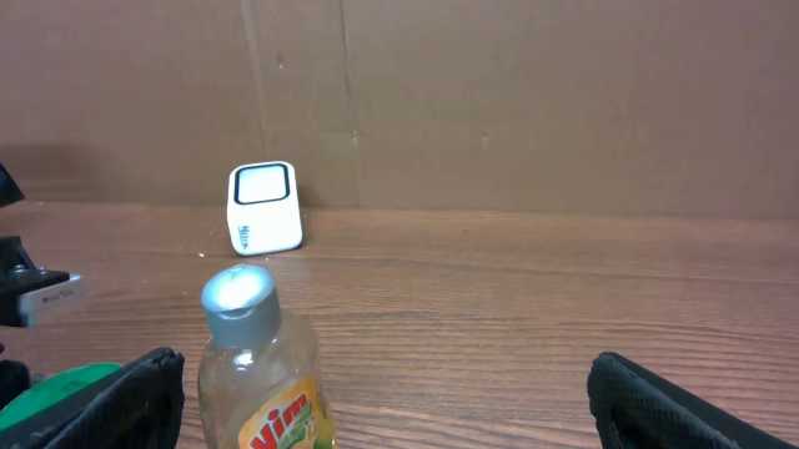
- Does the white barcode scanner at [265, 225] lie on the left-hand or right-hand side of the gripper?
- left
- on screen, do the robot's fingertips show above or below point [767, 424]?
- above
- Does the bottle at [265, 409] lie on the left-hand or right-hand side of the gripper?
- left
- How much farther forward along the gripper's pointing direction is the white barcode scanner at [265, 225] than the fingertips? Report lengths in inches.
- 15.4 in
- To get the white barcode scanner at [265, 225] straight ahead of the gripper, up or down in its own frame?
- down
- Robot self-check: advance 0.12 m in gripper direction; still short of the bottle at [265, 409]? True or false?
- false
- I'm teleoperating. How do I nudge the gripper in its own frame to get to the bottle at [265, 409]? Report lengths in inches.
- left: 2.3 in / down: 3.1 in / forward: 2.2 in
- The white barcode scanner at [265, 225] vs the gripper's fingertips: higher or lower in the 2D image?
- higher
